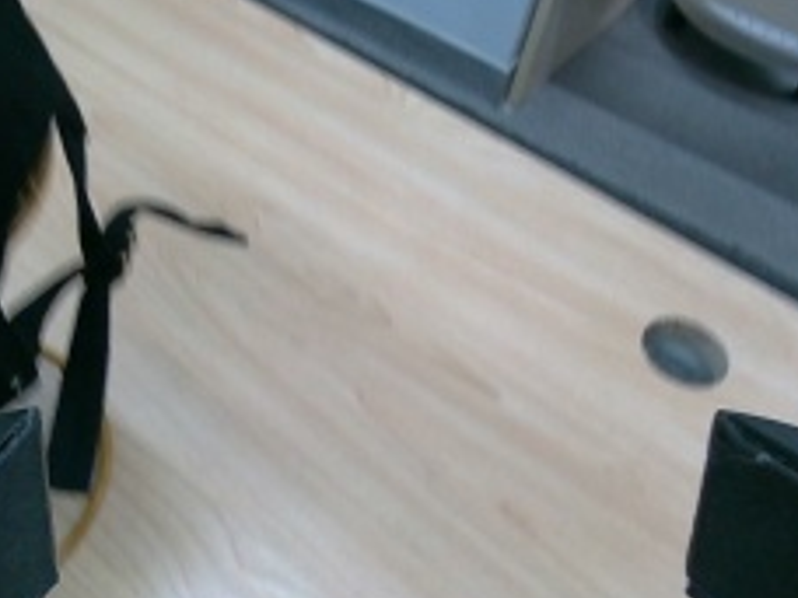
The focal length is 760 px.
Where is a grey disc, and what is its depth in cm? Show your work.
Location: (684, 351)
Opposite edges: (646, 332), (725, 371)
Size in the image = √((725 − 646)² + (371 − 332)²) = 88 px
Real size ≈ 4.7 cm
Depth = focal length × real size / size in the image = 760 × 4.7 / 88 = 40.6 cm
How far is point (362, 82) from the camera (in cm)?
55.2
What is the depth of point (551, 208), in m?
0.491
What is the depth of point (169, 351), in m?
0.401
